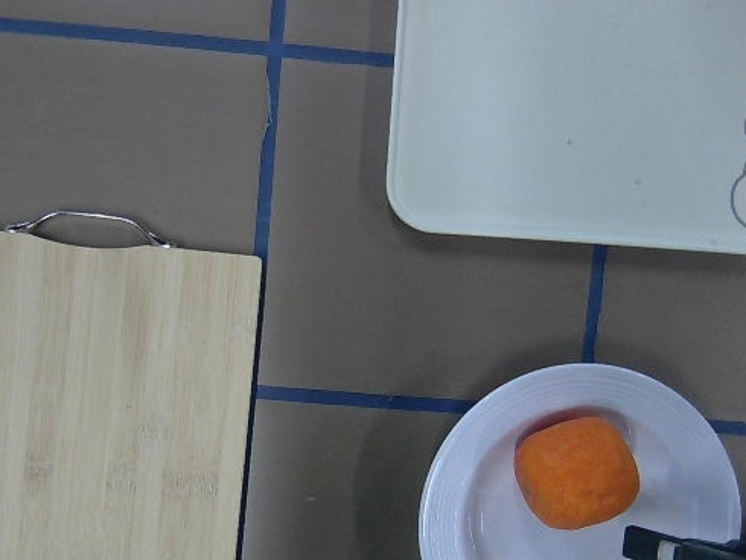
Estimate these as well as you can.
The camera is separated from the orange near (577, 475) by 0.46 meters.
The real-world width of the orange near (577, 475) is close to 0.07 meters.
